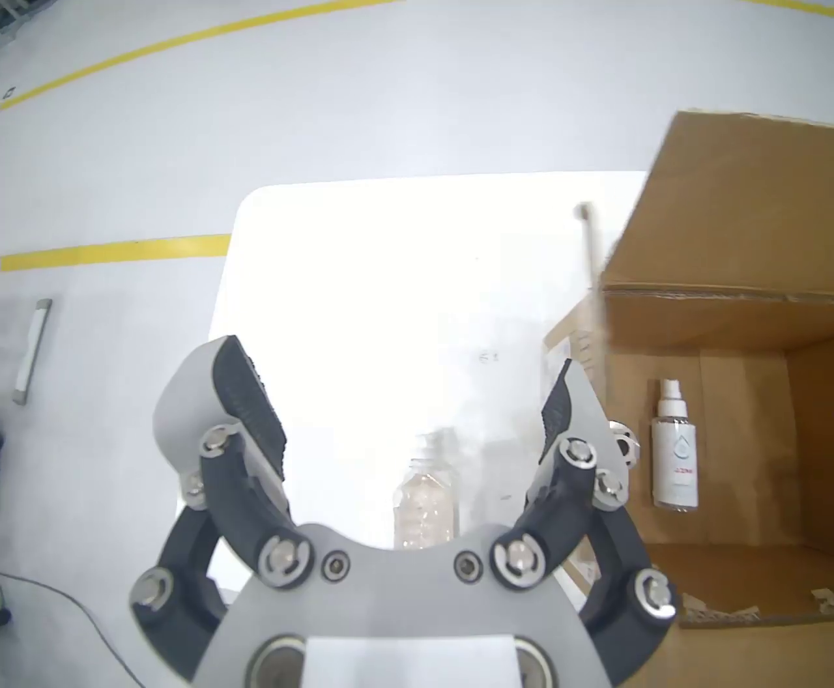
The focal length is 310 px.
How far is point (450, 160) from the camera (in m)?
1.234
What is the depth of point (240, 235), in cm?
50.3
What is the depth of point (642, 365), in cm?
37.5
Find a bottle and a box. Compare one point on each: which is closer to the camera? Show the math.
Bottle: at (673, 433), depth ~ 32.8 cm
Box: at (717, 283), depth ~ 23.4 cm
Comparison: 23.4 < 32.8
Closer: box
